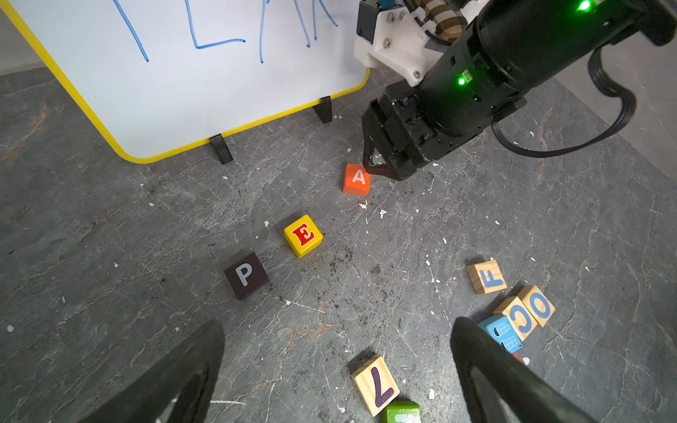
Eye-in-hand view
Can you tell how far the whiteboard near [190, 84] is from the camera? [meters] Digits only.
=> 0.221
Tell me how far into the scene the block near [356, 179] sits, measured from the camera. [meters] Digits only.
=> 0.277
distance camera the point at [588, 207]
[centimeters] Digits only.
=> 34.9
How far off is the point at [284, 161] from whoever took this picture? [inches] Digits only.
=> 11.2
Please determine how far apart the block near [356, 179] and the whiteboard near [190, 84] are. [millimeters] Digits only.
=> 187
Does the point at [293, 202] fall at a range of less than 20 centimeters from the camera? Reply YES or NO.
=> NO
